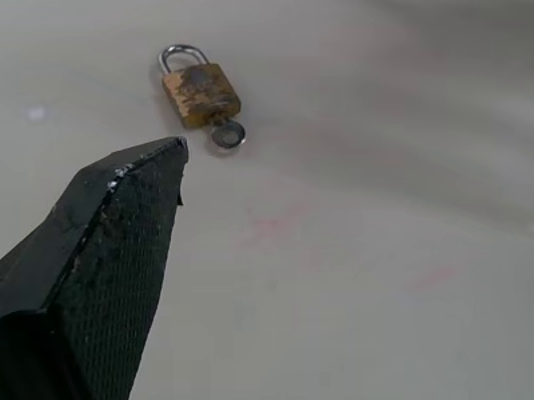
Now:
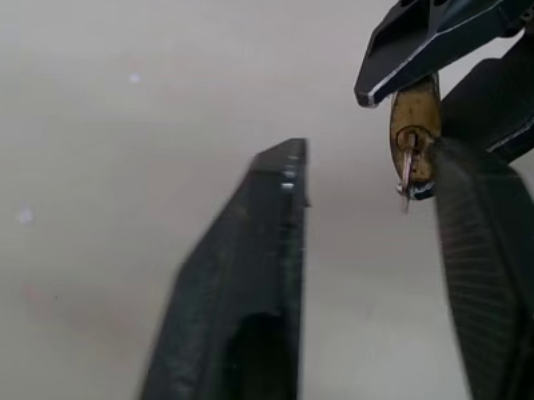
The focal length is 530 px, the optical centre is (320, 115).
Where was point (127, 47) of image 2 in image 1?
out of view
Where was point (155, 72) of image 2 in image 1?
out of view
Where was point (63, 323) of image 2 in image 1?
hidden
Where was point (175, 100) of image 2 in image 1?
out of view
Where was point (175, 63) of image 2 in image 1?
out of view
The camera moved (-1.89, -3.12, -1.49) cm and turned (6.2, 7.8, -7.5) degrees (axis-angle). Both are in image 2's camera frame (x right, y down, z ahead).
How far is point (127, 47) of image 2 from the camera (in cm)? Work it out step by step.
Match in image 1: out of view, so can't triangulate
Depth by eye ~ 25.8 cm
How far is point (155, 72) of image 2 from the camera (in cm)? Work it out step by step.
Match in image 1: out of view, so can't triangulate
Depth by eye ~ 25.3 cm
